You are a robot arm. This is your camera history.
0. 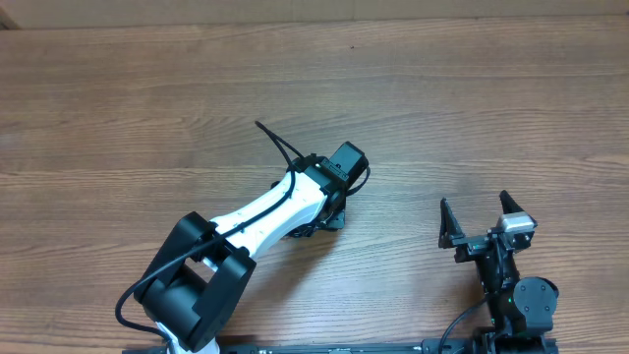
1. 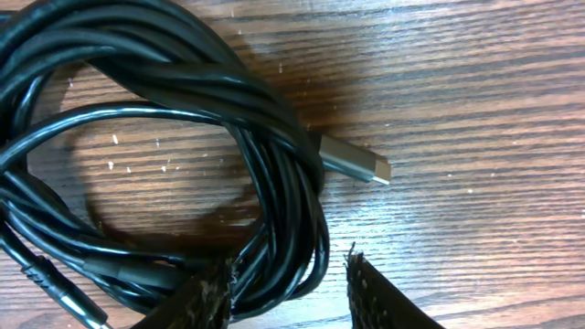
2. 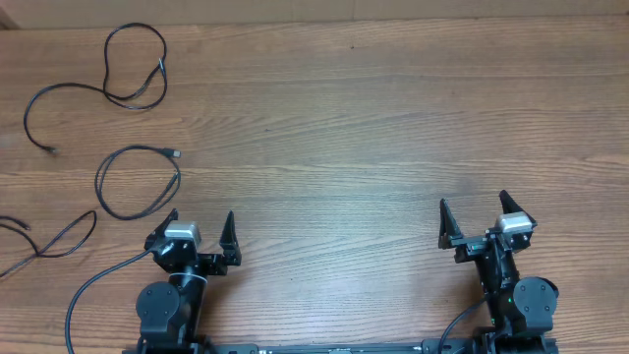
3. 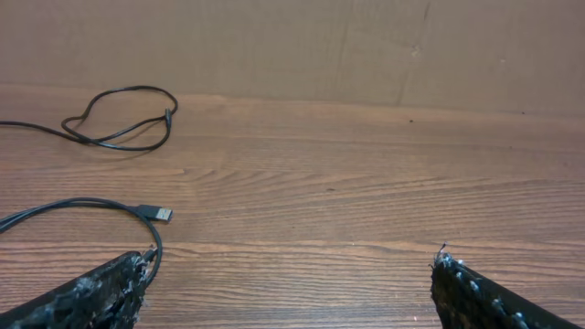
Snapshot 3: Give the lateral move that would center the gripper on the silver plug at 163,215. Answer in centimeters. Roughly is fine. Measured left/right from the fingertips, the silver plug at 163,215 sits 14 cm to the left.
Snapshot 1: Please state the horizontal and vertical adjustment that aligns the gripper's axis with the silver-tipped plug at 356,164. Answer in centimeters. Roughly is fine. To line the gripper up with the silver-tipped plug at 356,164, it should move 2 cm to the right and 3 cm up.
